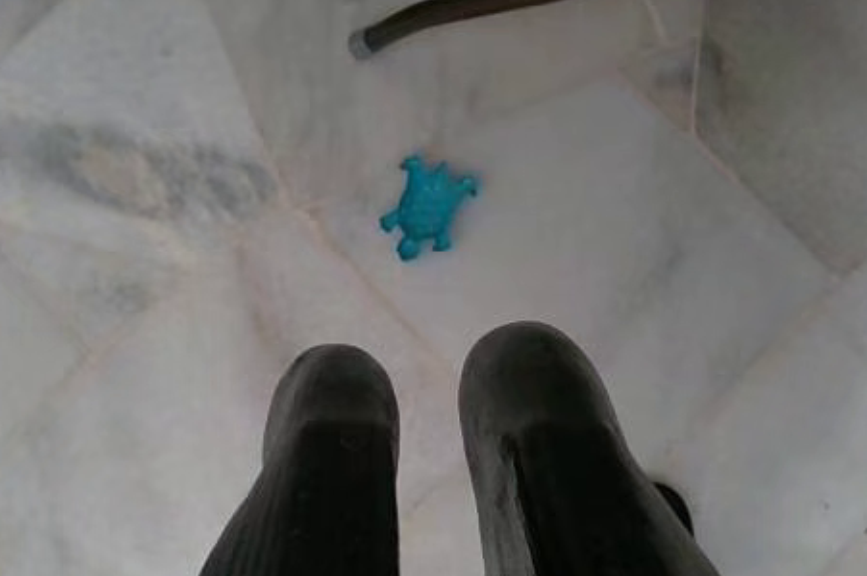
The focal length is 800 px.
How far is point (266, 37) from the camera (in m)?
0.783
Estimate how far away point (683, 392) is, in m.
0.671
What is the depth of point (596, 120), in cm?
70.4
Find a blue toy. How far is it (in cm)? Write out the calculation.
Position in the image: (429, 204)
Opposite edges: (411, 259), (444, 164)
Span in the image = sqrt((444 - 411)^2 + (259 - 164)^2) = 101 px
Physical span ≈ 8.9 cm
Distance from the camera = focal length * physical span / span in the image = 800 * 8.9 / 101 = 70.5 cm
